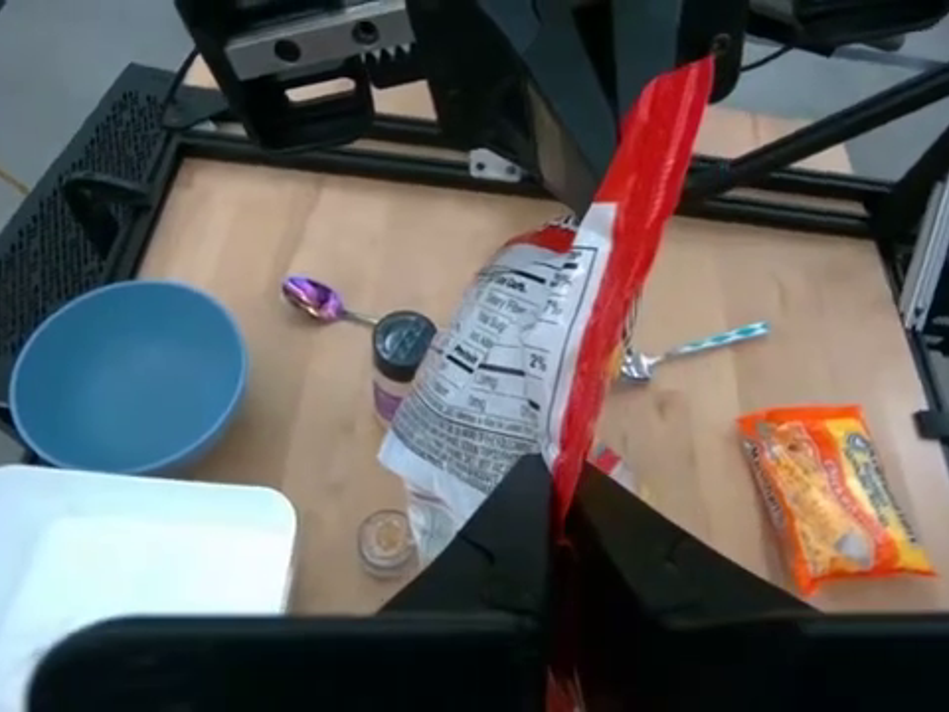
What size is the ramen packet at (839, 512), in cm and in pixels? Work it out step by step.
Physical span ≈ 13.9 cm
Edge pixels: (800, 408), (863, 576)
Span in pixels = √((863 − 800)² + (576 − 408)²) = 179 px
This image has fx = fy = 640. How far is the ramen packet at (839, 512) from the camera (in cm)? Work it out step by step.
Depth = focal length × physical span / span in pixels = 640 × 13.9 / 179 = 49.7 cm
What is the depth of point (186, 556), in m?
0.440
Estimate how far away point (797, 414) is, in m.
0.536
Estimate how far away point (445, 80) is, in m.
0.154
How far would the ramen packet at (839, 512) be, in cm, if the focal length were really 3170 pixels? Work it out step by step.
Depth = focal length × physical span / span in pixels = 3170 × 13.9 / 179 = 246.2 cm
